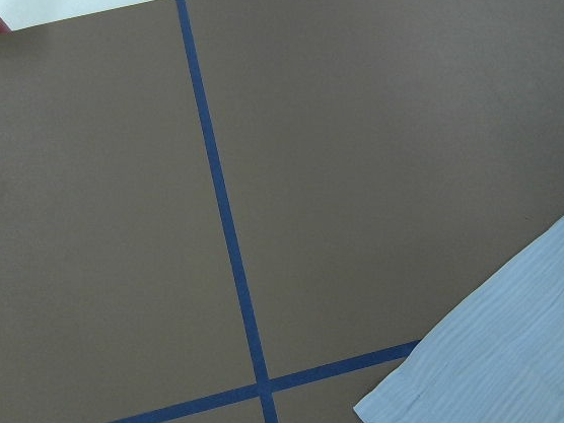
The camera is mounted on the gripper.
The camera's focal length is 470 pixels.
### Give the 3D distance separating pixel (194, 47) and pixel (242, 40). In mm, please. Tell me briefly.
The segment joining pixel (194, 47) and pixel (242, 40) has a length of 50 mm.

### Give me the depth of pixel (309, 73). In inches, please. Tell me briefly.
Seen from the camera, pixel (309, 73) lies at a depth of 18.3 in.

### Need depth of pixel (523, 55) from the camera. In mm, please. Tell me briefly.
The depth of pixel (523, 55) is 464 mm.

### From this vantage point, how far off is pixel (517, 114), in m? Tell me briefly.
The range from the camera to pixel (517, 114) is 0.444 m.

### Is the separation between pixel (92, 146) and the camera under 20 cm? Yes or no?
no

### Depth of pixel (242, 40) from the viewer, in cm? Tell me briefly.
Pixel (242, 40) has a depth from the camera of 47.8 cm.

